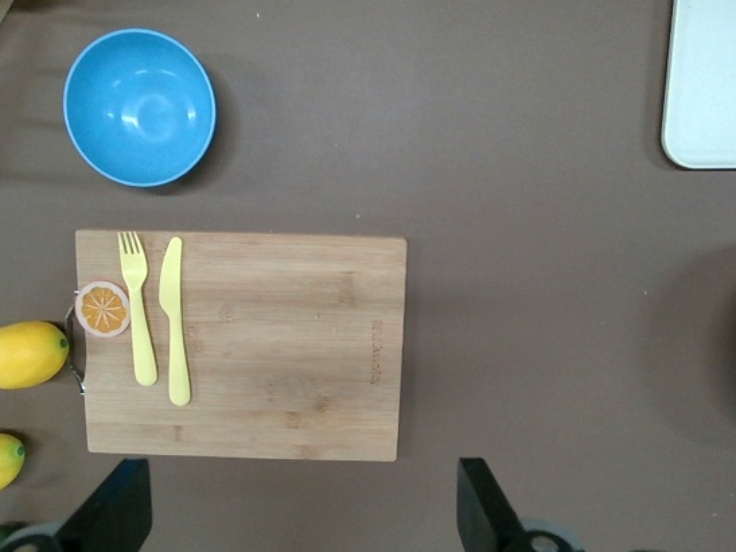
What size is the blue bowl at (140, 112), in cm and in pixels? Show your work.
True size ≈ 13.7 cm
Edges: (139, 28), (139, 186)
Apparent size = 186 - 28 = 158 px
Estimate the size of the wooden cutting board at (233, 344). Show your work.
True size ≈ 32.6 cm
Edges: (86, 340), (400, 350)
Apparent size = sqrt((400 - 86)^2 + (350 - 340)^2) = 314 px
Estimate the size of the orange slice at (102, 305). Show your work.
True size ≈ 5.8 cm
Edges: (102, 282), (102, 337)
Apparent size = 337 - 282 = 55 px
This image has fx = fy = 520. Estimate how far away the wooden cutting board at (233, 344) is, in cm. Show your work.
Distance = focal length * true size / apparent size = 520 * 32.6 / 314 = 54.0 cm
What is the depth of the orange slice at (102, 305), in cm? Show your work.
Distance = focal length * true size / apparent size = 520 * 5.8 / 55 = 54.8 cm
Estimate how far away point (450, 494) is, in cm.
57.8
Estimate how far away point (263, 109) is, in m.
0.513
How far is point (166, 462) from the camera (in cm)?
57.4
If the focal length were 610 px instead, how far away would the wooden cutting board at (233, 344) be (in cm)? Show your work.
Distance = focal length * true size / apparent size = 610 * 32.6 / 314 = 63.3 cm
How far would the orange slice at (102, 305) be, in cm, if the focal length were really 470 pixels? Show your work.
Distance = focal length * true size / apparent size = 470 * 5.8 / 55 = 49.6 cm
